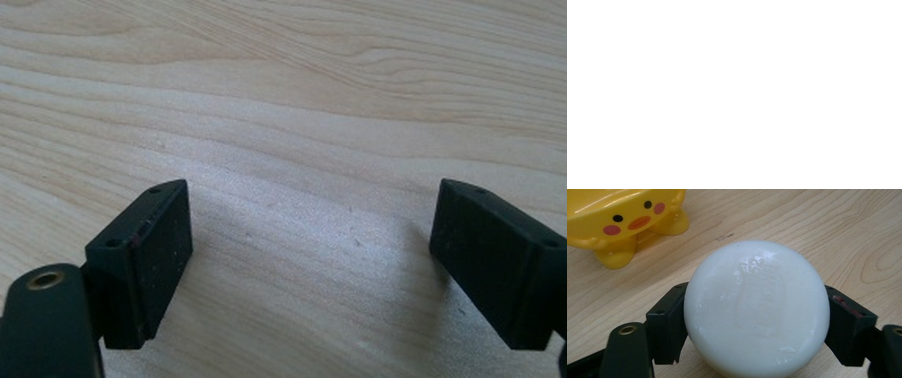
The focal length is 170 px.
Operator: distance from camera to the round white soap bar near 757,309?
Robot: I'd say 6.9 cm.
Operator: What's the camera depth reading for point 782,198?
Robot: I'd estimate 19.4 cm.
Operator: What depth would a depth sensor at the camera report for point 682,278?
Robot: It's about 14.6 cm away.
